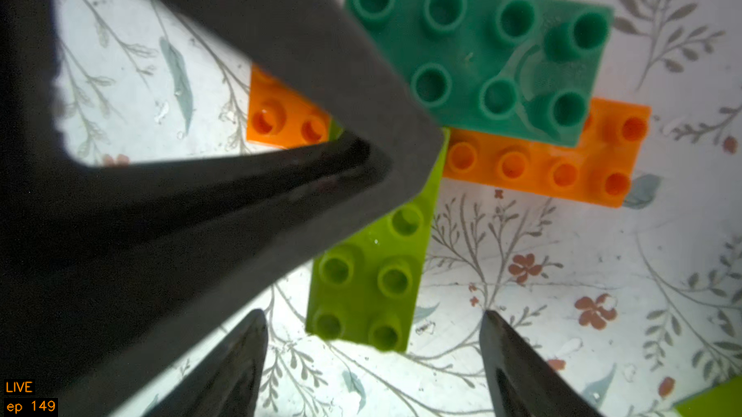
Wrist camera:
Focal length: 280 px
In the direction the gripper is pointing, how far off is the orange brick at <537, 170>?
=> 1.9cm
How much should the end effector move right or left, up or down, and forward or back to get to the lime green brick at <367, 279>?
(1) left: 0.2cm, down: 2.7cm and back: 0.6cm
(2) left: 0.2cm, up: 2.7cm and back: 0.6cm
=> 2
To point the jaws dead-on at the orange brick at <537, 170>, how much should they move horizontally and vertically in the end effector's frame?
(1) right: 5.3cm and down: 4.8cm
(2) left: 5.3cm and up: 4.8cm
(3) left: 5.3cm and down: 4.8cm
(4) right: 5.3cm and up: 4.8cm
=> 4
